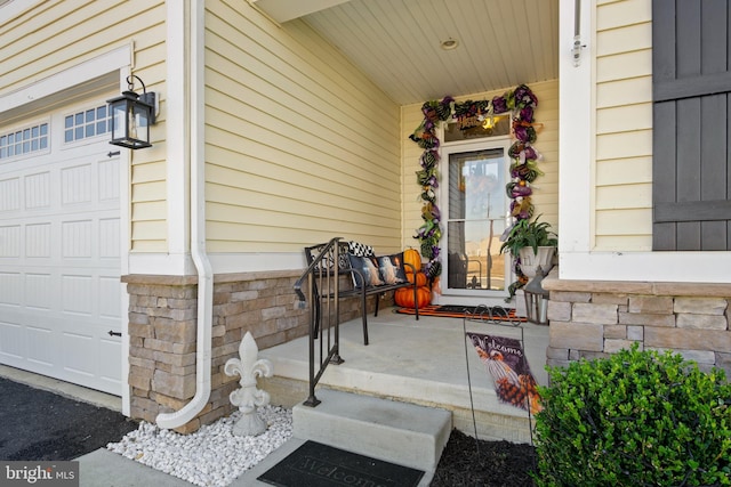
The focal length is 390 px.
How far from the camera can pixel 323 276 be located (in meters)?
3.56

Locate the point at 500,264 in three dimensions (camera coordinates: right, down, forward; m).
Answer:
(1.77, 0.27, 5.10)

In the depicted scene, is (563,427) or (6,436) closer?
(563,427)

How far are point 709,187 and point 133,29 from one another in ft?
11.8

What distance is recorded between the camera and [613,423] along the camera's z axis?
1.33m

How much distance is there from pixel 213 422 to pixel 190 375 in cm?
38

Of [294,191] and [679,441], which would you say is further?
[294,191]

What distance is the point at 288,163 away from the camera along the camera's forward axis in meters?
3.38

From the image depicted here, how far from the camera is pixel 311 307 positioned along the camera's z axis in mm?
2395

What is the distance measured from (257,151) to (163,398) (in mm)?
1866

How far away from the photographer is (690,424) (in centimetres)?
128

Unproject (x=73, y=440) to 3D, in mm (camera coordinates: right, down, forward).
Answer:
(-1816, 1230, 2430)

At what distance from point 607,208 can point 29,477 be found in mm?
3346

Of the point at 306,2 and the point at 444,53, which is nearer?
the point at 306,2

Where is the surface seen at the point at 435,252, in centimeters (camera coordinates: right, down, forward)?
(94, 12, 523)

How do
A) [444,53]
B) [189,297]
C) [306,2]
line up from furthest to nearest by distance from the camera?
1. [444,53]
2. [306,2]
3. [189,297]

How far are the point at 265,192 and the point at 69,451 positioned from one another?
2064 millimetres

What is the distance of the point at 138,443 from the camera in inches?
94.3

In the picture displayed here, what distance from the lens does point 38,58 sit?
333cm

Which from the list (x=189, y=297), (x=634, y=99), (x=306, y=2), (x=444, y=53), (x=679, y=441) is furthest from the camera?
(x=444, y=53)

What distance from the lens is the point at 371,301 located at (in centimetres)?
478

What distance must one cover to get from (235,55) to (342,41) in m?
1.47

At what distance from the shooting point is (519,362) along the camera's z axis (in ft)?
6.01
